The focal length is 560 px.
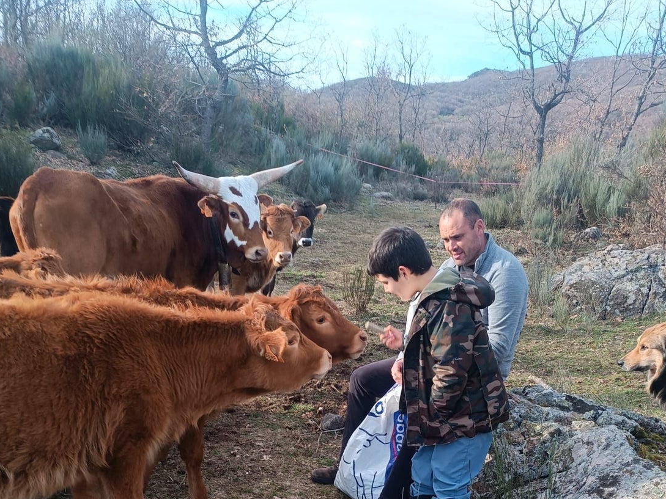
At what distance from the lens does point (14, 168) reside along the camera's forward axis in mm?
9449

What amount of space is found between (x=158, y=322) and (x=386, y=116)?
145ft

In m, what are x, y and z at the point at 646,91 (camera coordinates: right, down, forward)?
(11.13, -5.60, 19.91)

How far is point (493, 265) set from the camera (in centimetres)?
357

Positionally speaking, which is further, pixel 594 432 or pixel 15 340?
pixel 594 432

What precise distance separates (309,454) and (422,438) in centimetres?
175

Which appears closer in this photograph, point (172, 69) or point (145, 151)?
point (145, 151)

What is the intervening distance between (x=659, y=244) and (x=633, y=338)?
12.4 feet

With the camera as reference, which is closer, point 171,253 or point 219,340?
point 219,340

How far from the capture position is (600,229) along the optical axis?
1272cm

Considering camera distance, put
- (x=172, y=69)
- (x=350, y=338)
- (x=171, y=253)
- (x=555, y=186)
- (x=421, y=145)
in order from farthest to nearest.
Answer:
(x=421, y=145) → (x=172, y=69) → (x=555, y=186) → (x=171, y=253) → (x=350, y=338)

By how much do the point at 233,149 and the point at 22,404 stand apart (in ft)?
51.1

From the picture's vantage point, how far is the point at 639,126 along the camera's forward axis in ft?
121

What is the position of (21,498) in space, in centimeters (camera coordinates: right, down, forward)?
(-142, 113, 258)

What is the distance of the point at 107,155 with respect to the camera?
13572mm

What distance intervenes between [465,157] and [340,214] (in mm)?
19866

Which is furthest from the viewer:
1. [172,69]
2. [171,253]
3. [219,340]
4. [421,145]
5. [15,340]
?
[421,145]

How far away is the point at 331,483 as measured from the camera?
4031 mm

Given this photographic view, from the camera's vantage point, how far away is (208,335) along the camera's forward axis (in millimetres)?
3151

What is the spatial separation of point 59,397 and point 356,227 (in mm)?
12763

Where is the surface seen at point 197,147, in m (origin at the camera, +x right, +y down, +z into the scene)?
(-3.50, -2.65, 14.68)

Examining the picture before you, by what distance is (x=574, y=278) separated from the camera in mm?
8857

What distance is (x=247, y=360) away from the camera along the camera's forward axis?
317 centimetres
